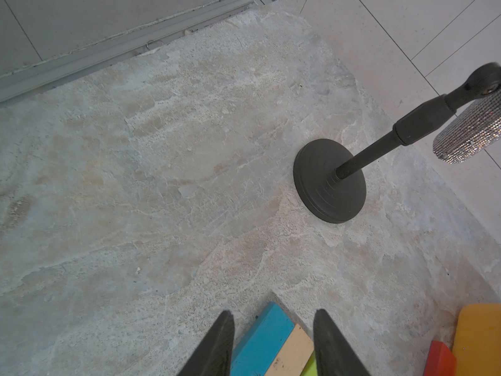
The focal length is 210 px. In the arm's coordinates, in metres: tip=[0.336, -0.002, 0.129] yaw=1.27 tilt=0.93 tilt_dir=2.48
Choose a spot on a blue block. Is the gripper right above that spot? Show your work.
Blue block: pixel (255, 351)
Going straight down, the gripper lands at: (221, 301)
Error right in the image ≈ 0.031 m
Error up in the image ≈ -0.038 m
Image right, in the arm's axes = (cos(yaw), sin(yaw)) = (cos(1.27), sin(1.27)) = (0.296, 0.955)
Image up, in the arm's axes = (-sin(yaw), cos(yaw)) = (-0.955, 0.296)
Move = error right · image right + error up · image up = 0.031 · (0.296, 0.955) + (-0.038) · (-0.955, 0.296) = (0.045, 0.018) m
Goal = tip + move = (0.336, -0.002) + (0.045, 0.018) = (0.381, 0.016) m
Distance to move = √(0.045² + 0.018²) = 0.048 m
Lined up (within 0.02 m)? 0.048 ≥ 0.02, so no
